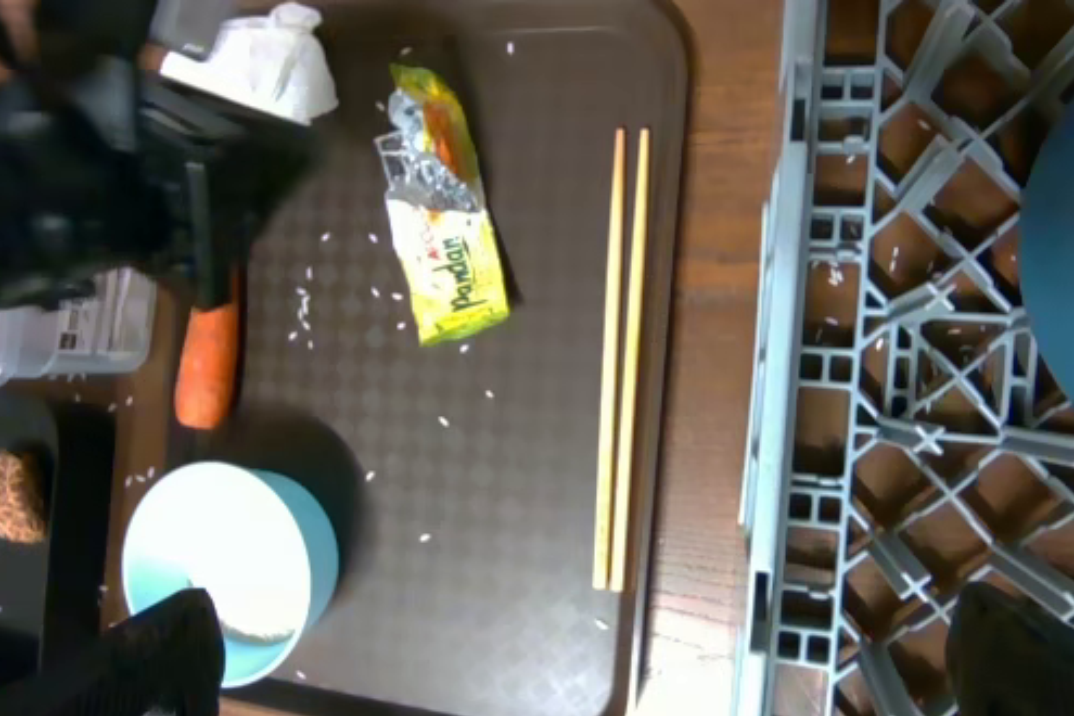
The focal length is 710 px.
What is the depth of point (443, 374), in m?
0.393
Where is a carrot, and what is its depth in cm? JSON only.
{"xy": [202, 400], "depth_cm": 40.3}
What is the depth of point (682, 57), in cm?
36.0
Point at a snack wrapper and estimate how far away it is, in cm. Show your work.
Location: (435, 196)
Opposite edges: (403, 65), (466, 336)
Size in pixels = √((466 - 403)² + (336 - 65)²) = 278 px
Actual size ≈ 15.0 cm
Depth = focal length · actual size / size in pixels = 710 · 15.0 / 278 = 38.3 cm
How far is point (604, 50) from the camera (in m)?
0.372
